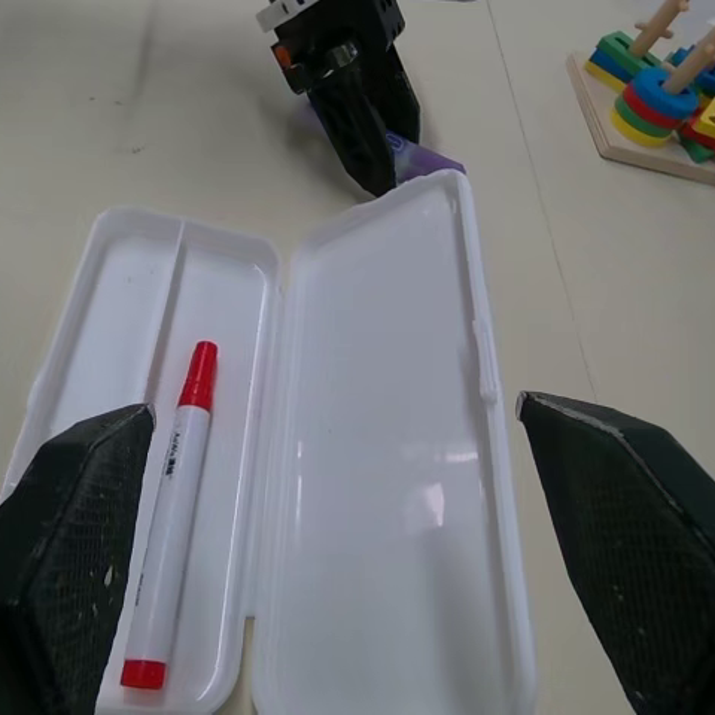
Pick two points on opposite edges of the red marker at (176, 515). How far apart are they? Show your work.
True size ≈ 1.4 cm
Edges: (155, 511), (193, 519)
Apparent size = √((193 - 155)² + (519 - 511)²) = 39 px
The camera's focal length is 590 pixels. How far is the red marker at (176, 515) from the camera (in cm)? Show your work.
Depth = focal length · true size / apparent size = 590 · 1.4 / 39 = 21.2 cm
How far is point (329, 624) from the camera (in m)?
0.185
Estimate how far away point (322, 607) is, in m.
0.191
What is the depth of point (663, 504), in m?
0.065
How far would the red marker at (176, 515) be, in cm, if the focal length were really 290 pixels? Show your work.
Depth = focal length · true size / apparent size = 290 · 1.4 / 39 = 10.4 cm
